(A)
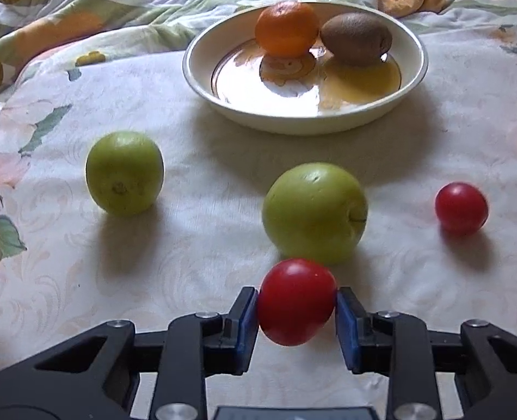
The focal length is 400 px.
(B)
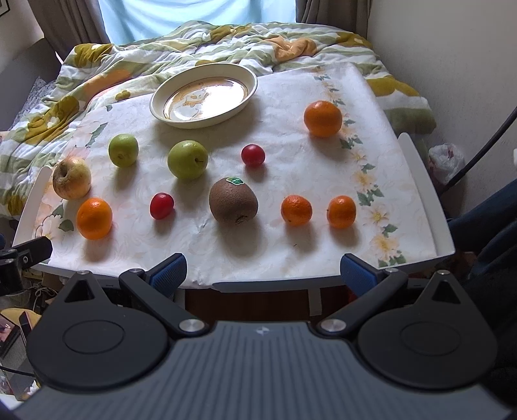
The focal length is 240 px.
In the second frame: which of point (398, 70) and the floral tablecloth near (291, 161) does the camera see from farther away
Point (398, 70).

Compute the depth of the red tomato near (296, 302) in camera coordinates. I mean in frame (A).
About 0.125 m.

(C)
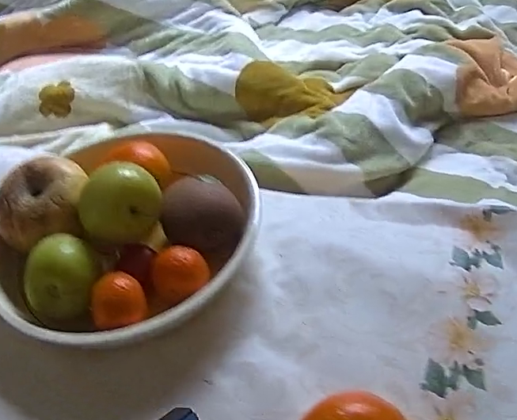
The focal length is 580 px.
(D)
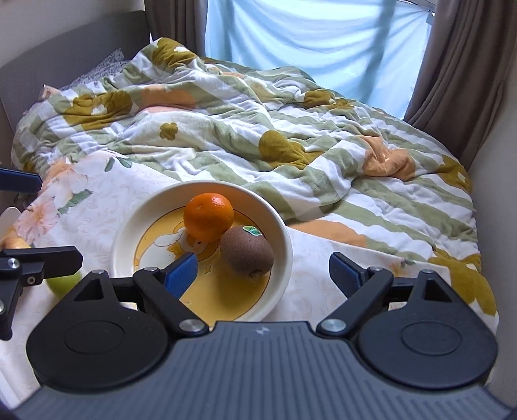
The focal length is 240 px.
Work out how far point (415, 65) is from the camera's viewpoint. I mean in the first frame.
About 0.283 m.

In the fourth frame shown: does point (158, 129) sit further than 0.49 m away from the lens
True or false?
True.

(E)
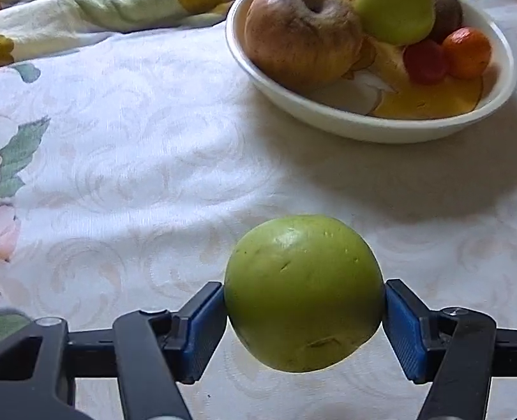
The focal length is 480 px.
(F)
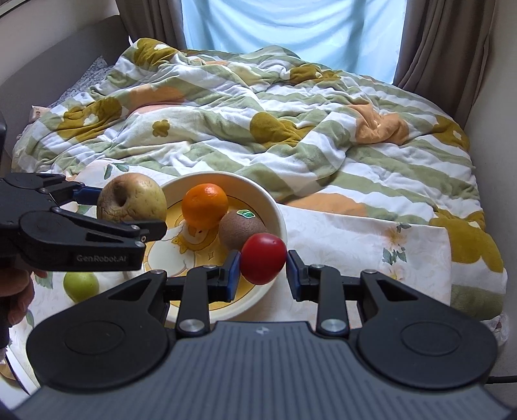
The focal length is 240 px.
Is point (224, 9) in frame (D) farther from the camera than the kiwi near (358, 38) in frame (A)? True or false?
True.

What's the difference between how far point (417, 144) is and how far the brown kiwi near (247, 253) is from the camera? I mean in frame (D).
About 0.578 m.

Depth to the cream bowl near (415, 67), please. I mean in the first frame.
About 0.281 m.

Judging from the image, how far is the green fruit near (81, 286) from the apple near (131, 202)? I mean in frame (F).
About 0.139 m.

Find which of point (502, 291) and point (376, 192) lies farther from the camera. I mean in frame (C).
Point (376, 192).

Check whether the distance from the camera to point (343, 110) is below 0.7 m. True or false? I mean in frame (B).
True.

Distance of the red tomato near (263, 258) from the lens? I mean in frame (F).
About 0.128 m.

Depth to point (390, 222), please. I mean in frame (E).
About 0.234 m.

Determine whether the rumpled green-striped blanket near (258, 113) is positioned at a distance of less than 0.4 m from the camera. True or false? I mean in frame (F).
False.

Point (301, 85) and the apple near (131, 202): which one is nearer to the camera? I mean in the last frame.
The apple near (131, 202).

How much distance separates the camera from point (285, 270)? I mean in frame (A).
About 0.132 m.

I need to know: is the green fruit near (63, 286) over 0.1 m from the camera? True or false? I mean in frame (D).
True.

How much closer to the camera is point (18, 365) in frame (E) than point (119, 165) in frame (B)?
0.234 m.

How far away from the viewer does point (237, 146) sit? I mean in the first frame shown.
About 0.280 m.

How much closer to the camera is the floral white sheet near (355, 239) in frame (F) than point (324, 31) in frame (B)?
0.689 m.

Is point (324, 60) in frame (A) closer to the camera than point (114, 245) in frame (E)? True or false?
False.

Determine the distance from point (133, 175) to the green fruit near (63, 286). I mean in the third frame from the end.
About 0.210 m.

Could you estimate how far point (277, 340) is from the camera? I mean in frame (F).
About 0.052 m.

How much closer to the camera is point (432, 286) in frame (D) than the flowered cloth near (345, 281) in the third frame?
0.294 m.

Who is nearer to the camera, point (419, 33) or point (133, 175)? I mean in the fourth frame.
Point (133, 175).

